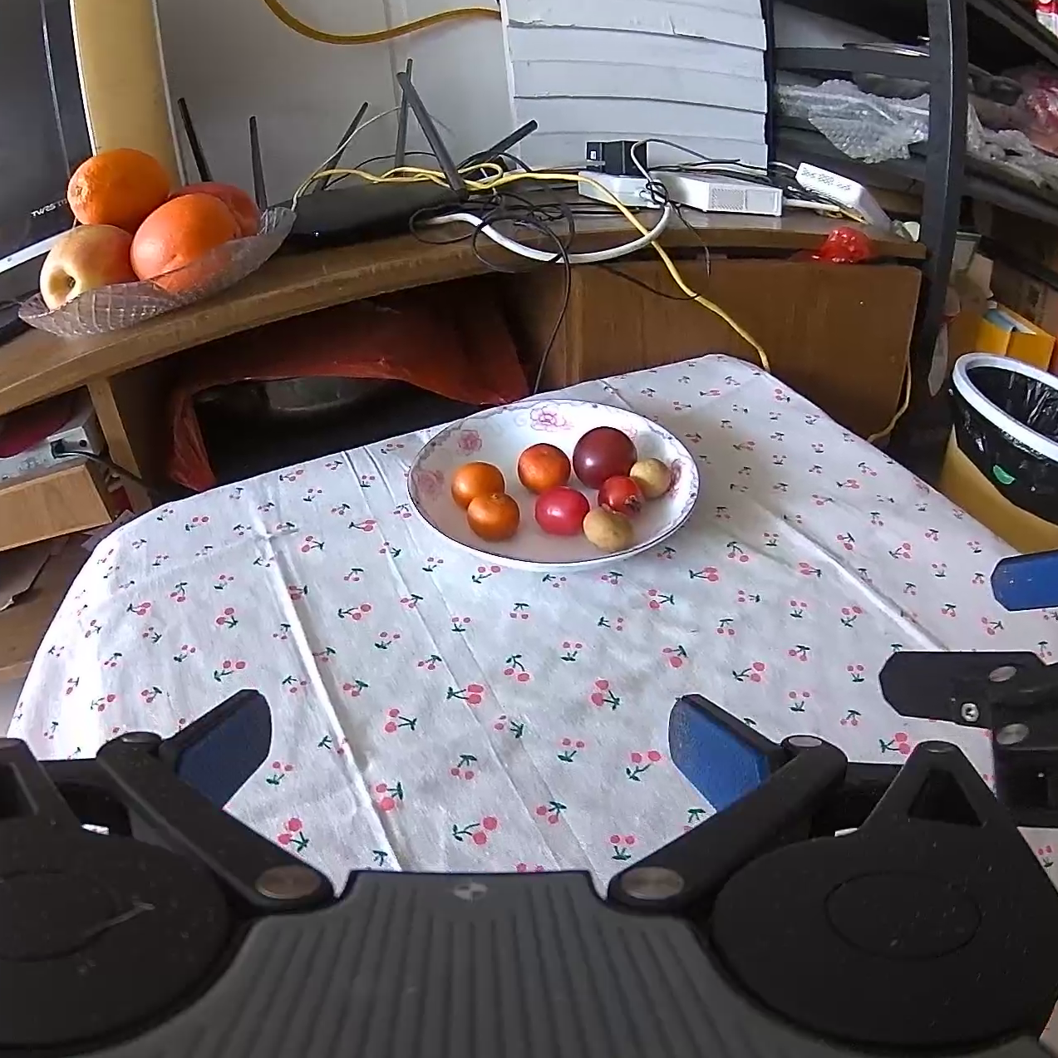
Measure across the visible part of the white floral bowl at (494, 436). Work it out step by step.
Real span ≈ 18.1 cm
Edges: (410, 484), (698, 484)
Span in the image = 698 - 410 = 288 px
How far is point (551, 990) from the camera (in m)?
0.044
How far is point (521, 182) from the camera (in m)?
0.657
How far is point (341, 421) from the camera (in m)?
0.577
